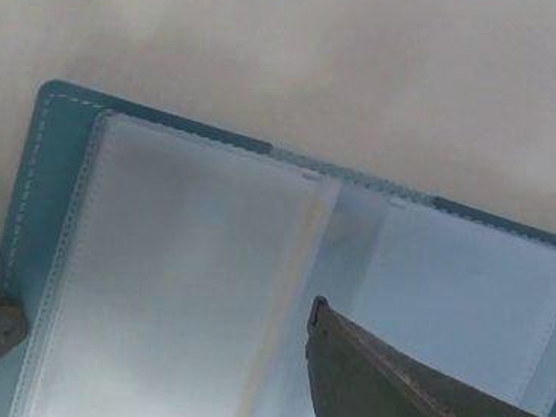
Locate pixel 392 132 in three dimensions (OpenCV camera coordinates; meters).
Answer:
(0.027, -0.019, 0.173)

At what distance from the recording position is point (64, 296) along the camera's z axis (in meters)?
0.167

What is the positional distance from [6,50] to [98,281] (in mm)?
64

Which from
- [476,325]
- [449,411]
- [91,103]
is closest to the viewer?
[449,411]

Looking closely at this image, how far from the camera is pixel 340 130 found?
171 millimetres

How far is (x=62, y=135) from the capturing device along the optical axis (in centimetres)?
16.1

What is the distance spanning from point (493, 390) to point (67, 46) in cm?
14.4

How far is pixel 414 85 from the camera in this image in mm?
172

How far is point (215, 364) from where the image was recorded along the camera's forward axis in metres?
0.175

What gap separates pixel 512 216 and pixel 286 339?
0.215 ft

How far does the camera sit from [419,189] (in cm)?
17.6

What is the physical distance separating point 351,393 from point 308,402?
2.56 inches

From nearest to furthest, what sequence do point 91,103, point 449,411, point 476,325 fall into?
point 449,411 → point 91,103 → point 476,325

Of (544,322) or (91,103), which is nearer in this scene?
(91,103)

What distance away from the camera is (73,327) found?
168 mm

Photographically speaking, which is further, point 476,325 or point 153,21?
point 476,325

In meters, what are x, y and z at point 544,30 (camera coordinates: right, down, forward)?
(0.063, -0.043, 0.174)

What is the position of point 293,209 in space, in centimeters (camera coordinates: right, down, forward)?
(0.3, 0.0, 17.2)

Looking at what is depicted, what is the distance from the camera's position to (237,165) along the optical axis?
0.554ft

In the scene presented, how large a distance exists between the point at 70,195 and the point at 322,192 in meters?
0.065

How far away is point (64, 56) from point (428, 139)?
0.094 m

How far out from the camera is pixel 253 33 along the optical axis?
0.542ft
